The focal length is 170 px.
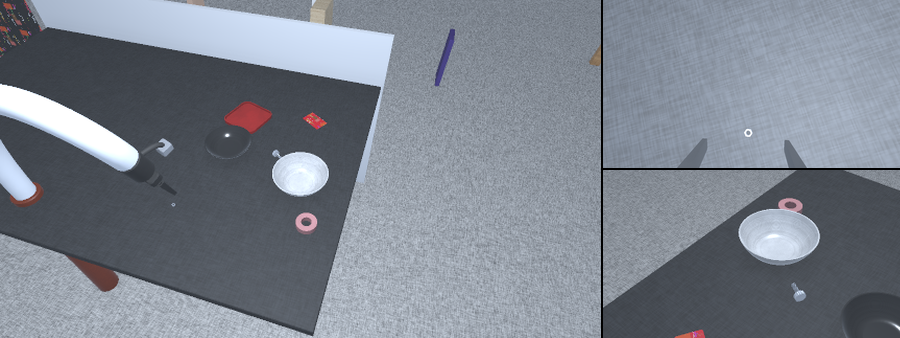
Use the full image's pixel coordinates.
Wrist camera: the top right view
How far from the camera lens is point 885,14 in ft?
0.798

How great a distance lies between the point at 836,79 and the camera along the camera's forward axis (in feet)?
0.777

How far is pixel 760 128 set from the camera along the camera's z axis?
238 mm

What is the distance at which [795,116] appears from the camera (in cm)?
23.5

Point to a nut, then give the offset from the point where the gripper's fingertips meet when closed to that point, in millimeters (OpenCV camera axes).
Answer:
[746,134], offset (-2, 17, 88)

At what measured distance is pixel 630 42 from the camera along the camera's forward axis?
28.2 centimetres

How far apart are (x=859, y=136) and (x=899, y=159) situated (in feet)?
0.167

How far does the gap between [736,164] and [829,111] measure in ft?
0.470

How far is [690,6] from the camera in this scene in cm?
28.0

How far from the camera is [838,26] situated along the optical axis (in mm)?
248

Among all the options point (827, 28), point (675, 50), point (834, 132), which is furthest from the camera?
point (675, 50)

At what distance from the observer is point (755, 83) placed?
0.249 meters

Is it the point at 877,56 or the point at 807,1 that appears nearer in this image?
the point at 877,56

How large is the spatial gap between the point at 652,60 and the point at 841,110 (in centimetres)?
28.6

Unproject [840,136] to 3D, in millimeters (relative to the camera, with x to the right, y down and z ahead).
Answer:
(114, 68, 225)

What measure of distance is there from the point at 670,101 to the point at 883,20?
324 millimetres

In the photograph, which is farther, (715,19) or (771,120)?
(715,19)

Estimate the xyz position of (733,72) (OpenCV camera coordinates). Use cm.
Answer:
(-2.6, -1.7, 25.5)
